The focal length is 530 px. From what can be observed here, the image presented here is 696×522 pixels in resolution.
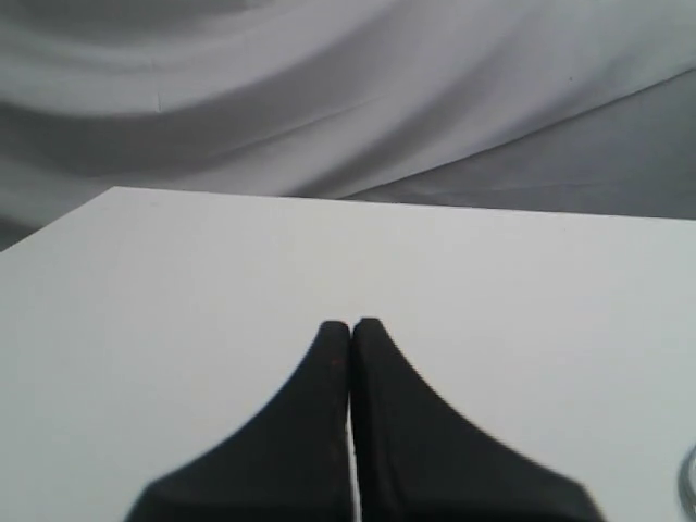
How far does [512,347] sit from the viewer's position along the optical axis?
0.44 meters

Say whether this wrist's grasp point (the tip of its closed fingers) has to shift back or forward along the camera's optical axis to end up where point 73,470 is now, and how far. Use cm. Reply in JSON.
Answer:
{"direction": "forward", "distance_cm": 23.8}

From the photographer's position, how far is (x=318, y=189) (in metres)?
1.26

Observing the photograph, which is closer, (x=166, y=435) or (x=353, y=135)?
(x=166, y=435)

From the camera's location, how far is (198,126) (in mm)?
1201

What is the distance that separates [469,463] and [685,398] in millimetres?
392

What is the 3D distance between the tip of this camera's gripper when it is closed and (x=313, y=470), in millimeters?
59

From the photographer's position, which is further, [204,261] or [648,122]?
[648,122]

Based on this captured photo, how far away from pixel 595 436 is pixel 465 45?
88.3 cm

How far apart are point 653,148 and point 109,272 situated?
1.10 meters

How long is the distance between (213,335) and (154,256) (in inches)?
7.19

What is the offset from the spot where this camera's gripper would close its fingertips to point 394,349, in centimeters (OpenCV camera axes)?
(0.7, -1.1, -2.2)

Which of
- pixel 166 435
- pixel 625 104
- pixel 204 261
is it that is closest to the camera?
pixel 166 435

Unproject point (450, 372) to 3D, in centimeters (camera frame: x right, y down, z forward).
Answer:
(8.1, 10.6, 41.8)

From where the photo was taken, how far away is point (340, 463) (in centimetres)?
6.3

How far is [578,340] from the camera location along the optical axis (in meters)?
0.45

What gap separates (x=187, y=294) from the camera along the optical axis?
54.9cm

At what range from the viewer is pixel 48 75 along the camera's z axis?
1.20m

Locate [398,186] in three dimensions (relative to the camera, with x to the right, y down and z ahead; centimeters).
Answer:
(12.3, -11.8, 125.7)

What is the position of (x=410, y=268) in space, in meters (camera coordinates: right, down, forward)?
(0.069, 0.034, 0.577)

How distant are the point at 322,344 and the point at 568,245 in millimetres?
561

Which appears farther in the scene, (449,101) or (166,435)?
(449,101)

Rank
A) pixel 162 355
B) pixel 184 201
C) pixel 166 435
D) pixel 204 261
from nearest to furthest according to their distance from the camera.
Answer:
pixel 166 435 → pixel 162 355 → pixel 204 261 → pixel 184 201

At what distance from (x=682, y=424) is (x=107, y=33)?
47.76 inches

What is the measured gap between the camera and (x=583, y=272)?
548mm

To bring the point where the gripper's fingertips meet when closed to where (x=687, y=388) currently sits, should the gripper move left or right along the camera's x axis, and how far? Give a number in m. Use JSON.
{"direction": "right", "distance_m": 0.241}

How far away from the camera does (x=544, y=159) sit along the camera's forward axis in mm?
1188
